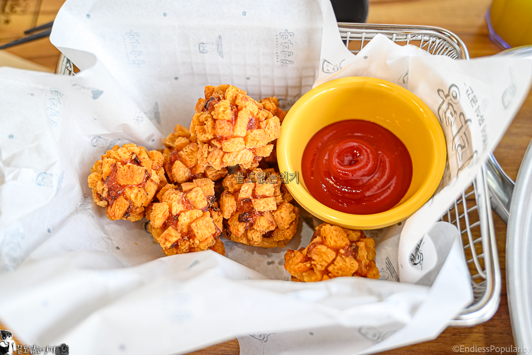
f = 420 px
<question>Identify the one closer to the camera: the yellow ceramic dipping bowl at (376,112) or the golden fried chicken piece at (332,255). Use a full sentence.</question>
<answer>Measured from the camera, the closer of the yellow ceramic dipping bowl at (376,112) and the golden fried chicken piece at (332,255) is the golden fried chicken piece.</answer>
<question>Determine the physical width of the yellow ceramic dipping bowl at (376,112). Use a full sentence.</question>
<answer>The width of the yellow ceramic dipping bowl at (376,112) is 8.4 centimeters.</answer>
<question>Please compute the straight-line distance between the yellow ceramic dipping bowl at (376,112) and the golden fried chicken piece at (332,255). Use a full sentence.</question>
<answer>The distance separating the yellow ceramic dipping bowl at (376,112) and the golden fried chicken piece at (332,255) is roughly 9.1 centimeters.</answer>
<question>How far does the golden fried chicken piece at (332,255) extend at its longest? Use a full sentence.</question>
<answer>The length of the golden fried chicken piece at (332,255) is about 4.5 centimeters.</answer>
